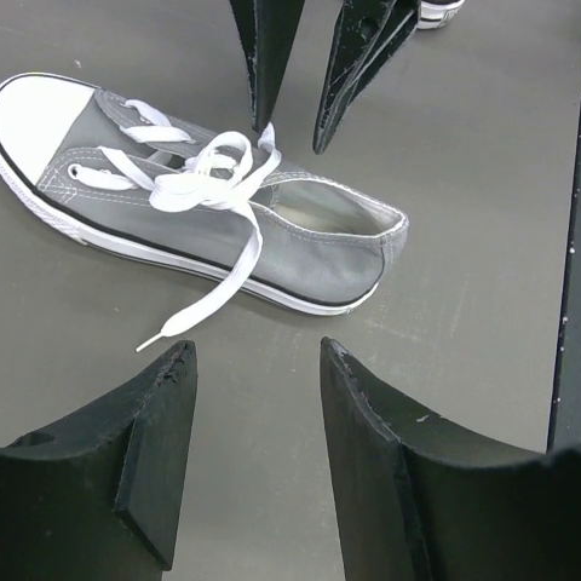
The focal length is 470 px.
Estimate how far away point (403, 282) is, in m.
0.315
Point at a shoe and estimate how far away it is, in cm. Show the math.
Location: (141, 184)
Edges: (15, 193), (380, 280)
Size in pixels = sqrt((380 - 15)**2 + (280 - 193)**2) = 375 px
Physical size ~ 21.5 cm
Depth = focal length * physical size / size in pixels = 470 * 21.5 / 375 = 26.9 cm
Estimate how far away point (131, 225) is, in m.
0.272
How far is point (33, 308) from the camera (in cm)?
28.0
